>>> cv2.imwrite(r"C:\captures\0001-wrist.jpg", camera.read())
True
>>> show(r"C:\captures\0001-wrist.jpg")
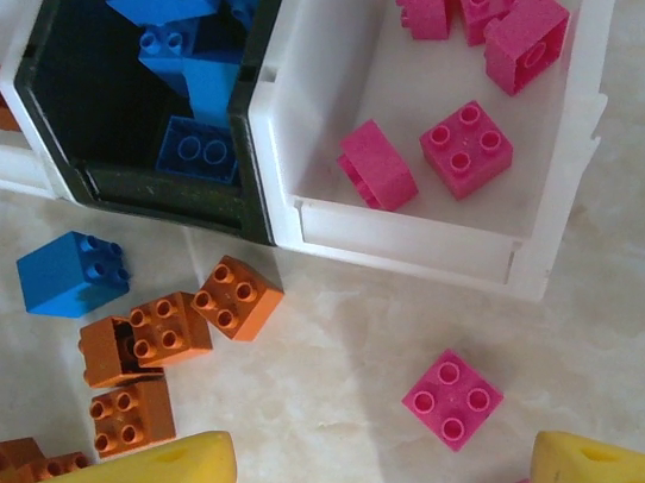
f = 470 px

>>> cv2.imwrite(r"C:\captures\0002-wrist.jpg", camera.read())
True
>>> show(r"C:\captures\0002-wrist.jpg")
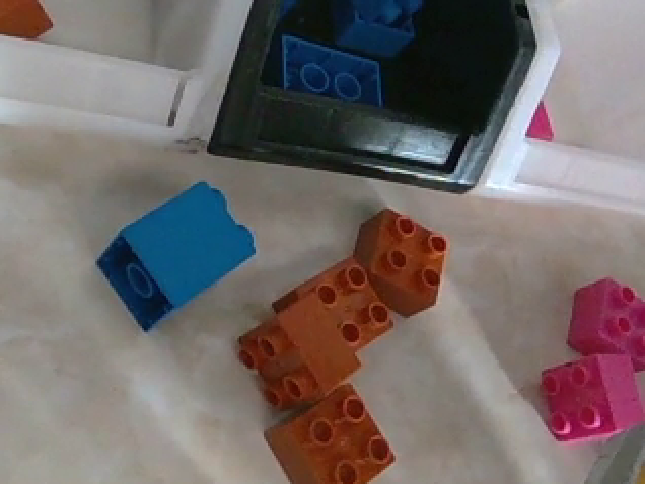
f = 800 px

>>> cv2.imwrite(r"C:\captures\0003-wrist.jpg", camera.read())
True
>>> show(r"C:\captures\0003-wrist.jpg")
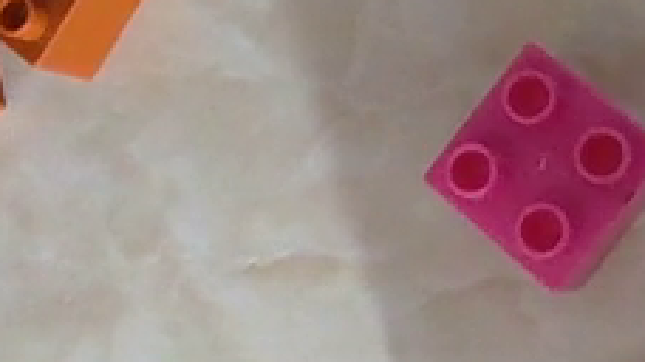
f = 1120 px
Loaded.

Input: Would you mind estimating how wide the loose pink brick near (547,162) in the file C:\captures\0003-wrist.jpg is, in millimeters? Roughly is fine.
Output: 33
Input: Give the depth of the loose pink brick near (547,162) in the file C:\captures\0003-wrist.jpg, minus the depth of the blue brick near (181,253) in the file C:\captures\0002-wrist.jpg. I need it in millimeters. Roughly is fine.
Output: -74
